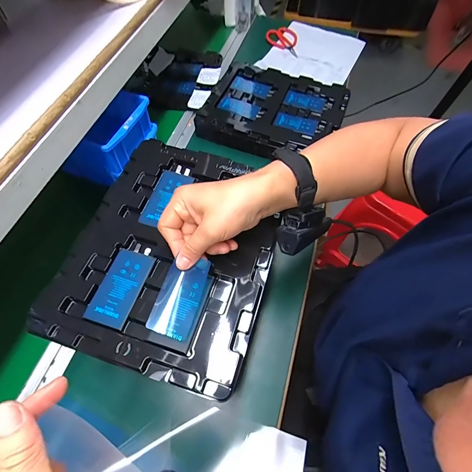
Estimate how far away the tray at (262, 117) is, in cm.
62.6
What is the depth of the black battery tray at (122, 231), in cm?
34.4
